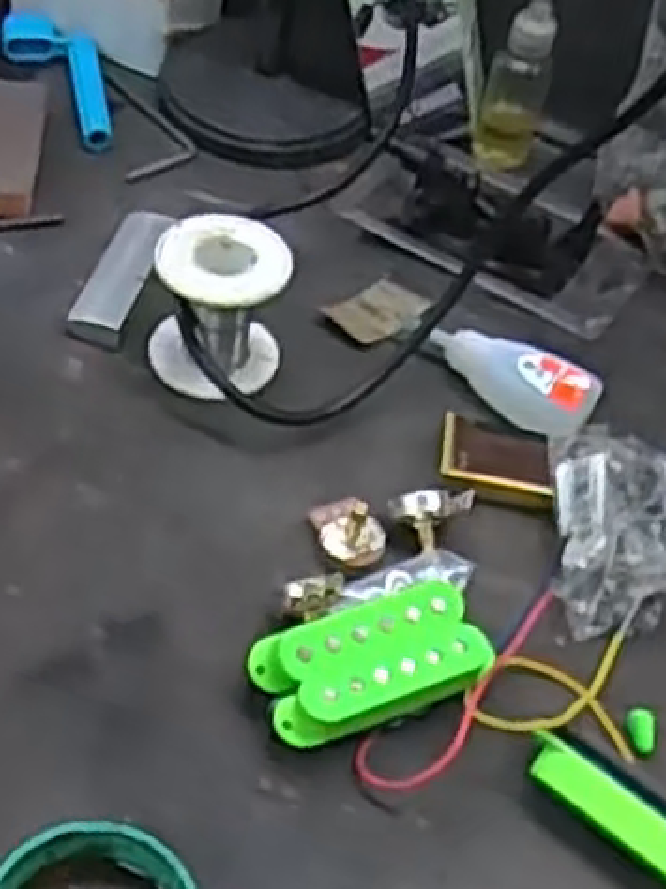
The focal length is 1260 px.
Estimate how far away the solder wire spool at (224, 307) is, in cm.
51.5
